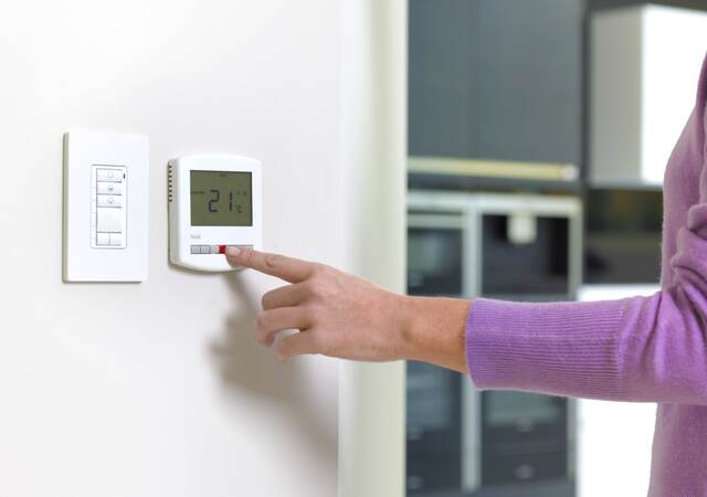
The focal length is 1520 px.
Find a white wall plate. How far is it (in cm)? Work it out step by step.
Position in the image: (105, 207)
Opposite edges: (105, 133), (105, 281)
Span in pixels = 281 - 133 = 148 px
Actual span: about 11.7 cm
Distance = focal length * actual span / span in pixels = 1520 * 11.7 / 148 = 120.2 cm
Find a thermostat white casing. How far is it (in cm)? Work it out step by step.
Position in the image: (213, 209)
Opposite edges: (199, 270), (225, 155)
Span in pixels = sqrt((225 - 199)^2 + (270 - 155)^2) = 118 px
Actual span: about 9.7 cm
Distance = focal length * actual span / span in pixels = 1520 * 9.7 / 118 = 124.9 cm
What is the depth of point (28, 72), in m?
1.175
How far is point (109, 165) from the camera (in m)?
1.206
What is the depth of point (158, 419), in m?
1.237
